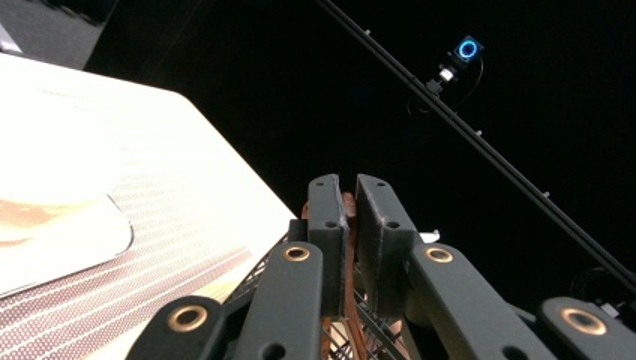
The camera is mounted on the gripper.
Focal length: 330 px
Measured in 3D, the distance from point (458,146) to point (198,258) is 111.8 centimeters.
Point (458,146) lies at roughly 121.9 centimeters from the camera.
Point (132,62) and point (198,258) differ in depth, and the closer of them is point (198,258).
